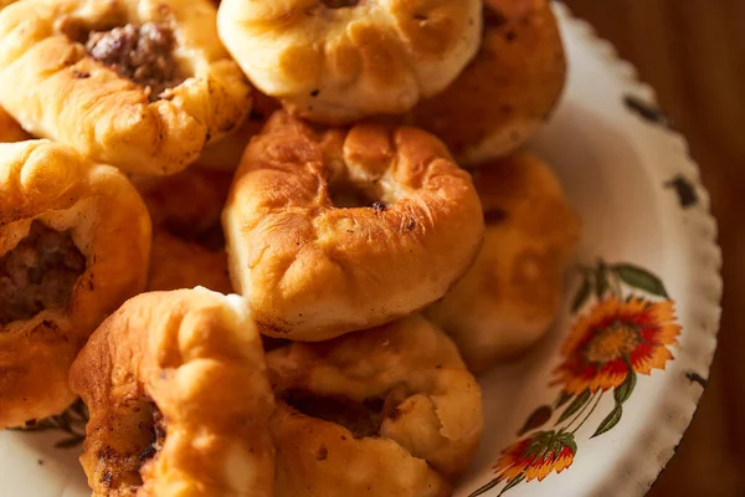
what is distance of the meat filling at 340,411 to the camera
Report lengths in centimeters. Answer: 41.8 cm.
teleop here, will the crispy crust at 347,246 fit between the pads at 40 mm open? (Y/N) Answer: N.
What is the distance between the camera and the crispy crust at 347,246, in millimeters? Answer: 399 mm.
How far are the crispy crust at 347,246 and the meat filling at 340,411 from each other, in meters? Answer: 0.057 m.
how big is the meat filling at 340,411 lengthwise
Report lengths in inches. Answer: 1.2 in.
